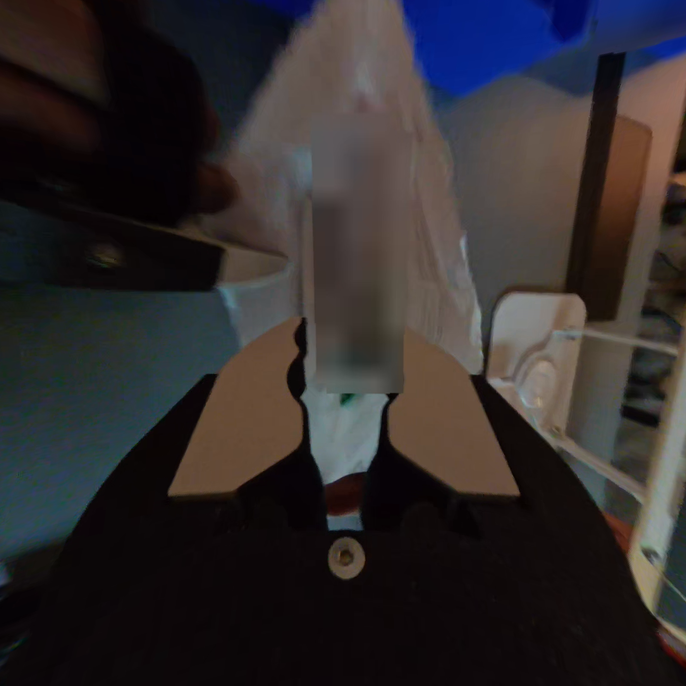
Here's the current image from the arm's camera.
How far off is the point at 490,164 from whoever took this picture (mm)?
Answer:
313 mm.
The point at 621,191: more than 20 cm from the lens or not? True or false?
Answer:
True.
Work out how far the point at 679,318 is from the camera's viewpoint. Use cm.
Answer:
183.4 cm.
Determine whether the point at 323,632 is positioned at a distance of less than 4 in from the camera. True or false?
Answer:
True.
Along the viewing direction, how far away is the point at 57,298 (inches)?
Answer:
8.0 in.
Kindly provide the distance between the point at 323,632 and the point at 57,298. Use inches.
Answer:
9.9 in.
